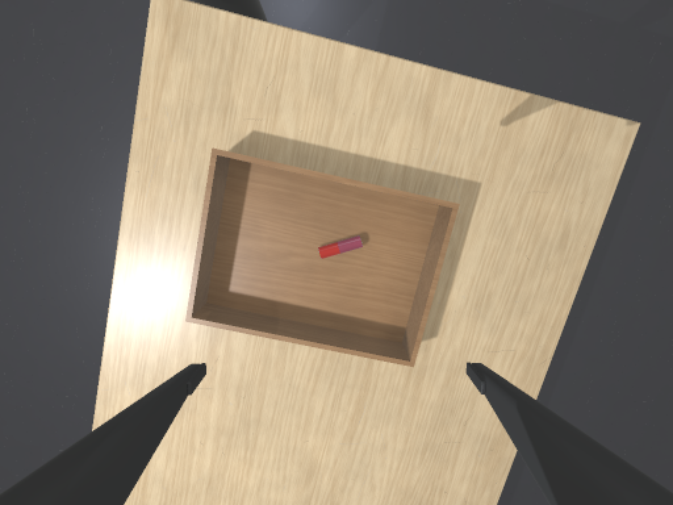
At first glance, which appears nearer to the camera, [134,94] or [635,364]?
[134,94]

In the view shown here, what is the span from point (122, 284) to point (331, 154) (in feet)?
0.96

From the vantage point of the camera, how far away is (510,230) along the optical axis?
43.9 centimetres

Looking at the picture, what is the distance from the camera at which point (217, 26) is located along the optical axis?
1.290 ft

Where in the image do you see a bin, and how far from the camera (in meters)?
(288, 274), 0.442 meters

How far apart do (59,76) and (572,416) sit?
79.74 inches

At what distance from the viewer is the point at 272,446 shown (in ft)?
1.60

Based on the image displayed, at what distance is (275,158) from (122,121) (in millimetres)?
963

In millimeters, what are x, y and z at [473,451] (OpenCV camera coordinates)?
(183, 265, 494)

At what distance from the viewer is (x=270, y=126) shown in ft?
1.35

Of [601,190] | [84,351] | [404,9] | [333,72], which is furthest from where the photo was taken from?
[84,351]

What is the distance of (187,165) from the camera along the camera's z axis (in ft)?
1.38

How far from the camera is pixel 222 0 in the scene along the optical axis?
0.49 metres

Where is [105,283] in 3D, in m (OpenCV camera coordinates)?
(-0.761, 0.102, 1.224)

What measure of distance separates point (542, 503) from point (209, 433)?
150.3cm

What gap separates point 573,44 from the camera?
1.11 m

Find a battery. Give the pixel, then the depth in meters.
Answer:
(339,247), 0.422 meters

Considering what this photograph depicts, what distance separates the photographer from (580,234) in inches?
17.35

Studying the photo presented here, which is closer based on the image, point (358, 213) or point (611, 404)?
point (358, 213)
